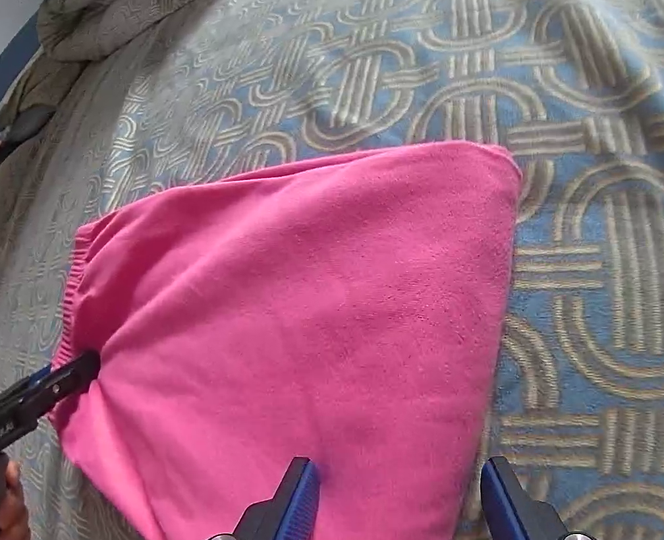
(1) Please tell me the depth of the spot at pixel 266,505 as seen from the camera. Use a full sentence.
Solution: From the viewpoint of this photo, the spot at pixel 266,505 is 8.9 cm away.
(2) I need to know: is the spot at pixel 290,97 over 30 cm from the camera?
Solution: no
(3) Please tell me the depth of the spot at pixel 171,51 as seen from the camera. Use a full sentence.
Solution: From the lens, the spot at pixel 171,51 is about 45.5 cm away.
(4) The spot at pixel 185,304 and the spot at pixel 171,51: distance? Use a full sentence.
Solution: The estimated distance from the spot at pixel 171,51 to the spot at pixel 185,304 is 44.5 cm.
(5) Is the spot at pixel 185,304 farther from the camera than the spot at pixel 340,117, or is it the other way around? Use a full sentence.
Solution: Of the spot at pixel 185,304 and the spot at pixel 340,117, the one sitting further away is the spot at pixel 340,117.
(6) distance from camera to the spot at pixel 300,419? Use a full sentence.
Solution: Judging by eye, the spot at pixel 300,419 is 12.9 cm from the camera.
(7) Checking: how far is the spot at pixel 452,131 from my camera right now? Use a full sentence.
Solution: Seen from the camera, the spot at pixel 452,131 lies at a depth of 17.3 cm.
